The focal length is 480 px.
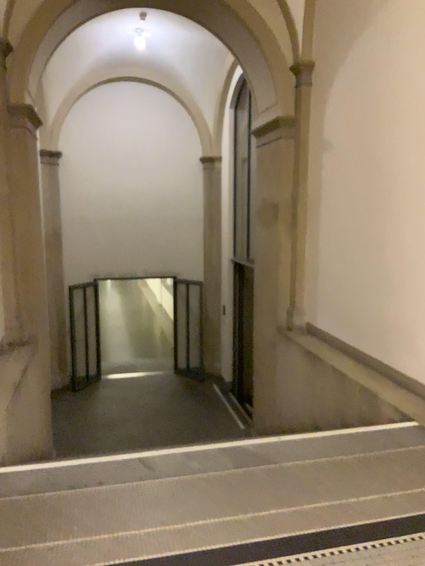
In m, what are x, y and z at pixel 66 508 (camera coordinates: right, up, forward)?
(-0.73, -1.13, 2.38)

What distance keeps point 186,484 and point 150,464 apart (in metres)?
0.28

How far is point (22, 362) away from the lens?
436 centimetres

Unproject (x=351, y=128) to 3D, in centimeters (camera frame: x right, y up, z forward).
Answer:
(136, 150, 466)

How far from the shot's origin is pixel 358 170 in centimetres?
456

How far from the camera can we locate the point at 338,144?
4938mm

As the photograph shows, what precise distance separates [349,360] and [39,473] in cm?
310

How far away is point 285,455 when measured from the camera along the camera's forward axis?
9.53 feet

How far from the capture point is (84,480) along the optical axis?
2625 mm

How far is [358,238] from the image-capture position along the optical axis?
4.59m

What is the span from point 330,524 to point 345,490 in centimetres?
31

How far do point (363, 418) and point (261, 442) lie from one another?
4.92ft

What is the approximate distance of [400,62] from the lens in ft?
12.7

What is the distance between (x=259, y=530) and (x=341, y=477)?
2.22 feet

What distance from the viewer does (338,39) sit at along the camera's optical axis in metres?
4.91

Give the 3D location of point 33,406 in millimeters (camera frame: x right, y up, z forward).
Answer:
(-1569, -1094, 4145)

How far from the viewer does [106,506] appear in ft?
7.85
